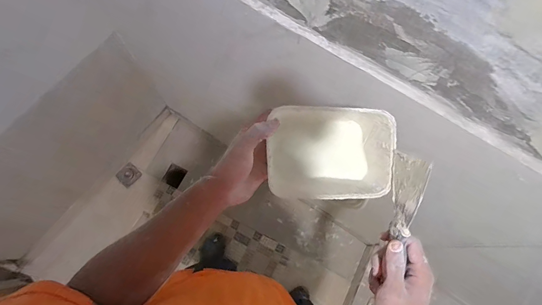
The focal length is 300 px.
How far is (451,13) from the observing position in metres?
0.343

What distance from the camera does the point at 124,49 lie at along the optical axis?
120.4 centimetres

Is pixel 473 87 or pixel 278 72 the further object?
pixel 278 72

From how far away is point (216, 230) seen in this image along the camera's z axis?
1.438 m

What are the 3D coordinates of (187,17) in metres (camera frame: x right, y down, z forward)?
(-0.382, -0.618, 1.358)

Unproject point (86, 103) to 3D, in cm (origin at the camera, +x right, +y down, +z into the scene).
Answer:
(-75.5, -19.8, 121.5)

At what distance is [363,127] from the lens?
44.9 centimetres

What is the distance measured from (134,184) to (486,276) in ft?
5.599

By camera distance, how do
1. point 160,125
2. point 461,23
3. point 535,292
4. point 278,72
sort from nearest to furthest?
point 461,23, point 278,72, point 535,292, point 160,125

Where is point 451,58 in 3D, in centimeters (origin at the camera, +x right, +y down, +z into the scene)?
(23.6, -12.3, 38.8)

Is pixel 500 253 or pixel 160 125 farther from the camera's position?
pixel 160 125

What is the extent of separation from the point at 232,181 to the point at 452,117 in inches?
13.98

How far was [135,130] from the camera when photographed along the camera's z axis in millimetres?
1485

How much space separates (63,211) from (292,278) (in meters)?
1.125

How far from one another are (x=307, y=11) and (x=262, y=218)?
1.156 m

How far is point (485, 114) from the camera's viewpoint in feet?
1.410

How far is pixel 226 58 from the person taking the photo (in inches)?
63.04

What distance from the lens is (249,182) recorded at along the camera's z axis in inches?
16.12

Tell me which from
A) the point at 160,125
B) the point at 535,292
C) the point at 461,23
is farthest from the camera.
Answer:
the point at 160,125

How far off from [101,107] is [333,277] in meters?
1.300

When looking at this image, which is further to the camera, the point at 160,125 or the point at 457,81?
the point at 160,125

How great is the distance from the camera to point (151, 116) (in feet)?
4.975

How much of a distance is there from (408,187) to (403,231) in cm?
5.5
